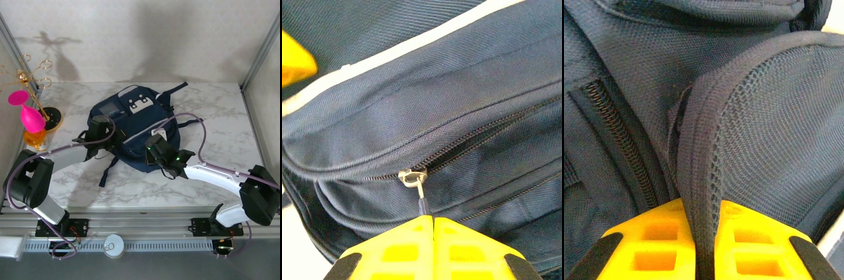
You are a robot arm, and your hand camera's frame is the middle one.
Pixel 499,178 is how far from the camera in mm?
Around 141 mm
Has the zipper slider @ 411,176 got more than 260 mm of space between it and the camera?
No
what's the real distance pixel 330,184 to the zipper slider @ 411,176
Use mm.
Around 53 mm
